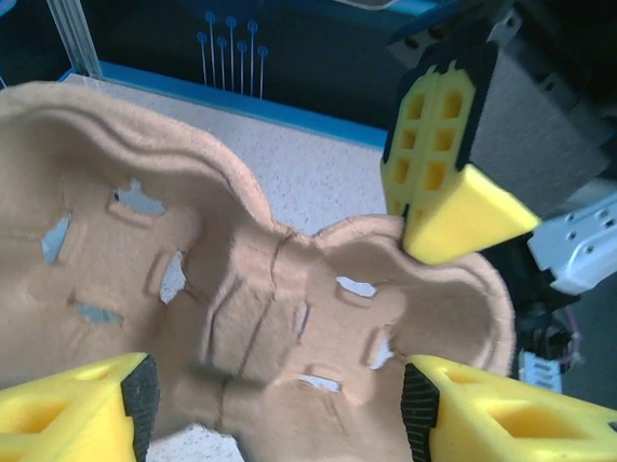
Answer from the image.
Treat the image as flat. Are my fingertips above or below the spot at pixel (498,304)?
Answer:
Below.
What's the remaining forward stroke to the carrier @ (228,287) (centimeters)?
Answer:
4.2 centimeters.
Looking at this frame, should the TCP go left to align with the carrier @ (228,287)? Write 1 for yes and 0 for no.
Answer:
1
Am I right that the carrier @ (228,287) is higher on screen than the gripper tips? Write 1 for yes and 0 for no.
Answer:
1.
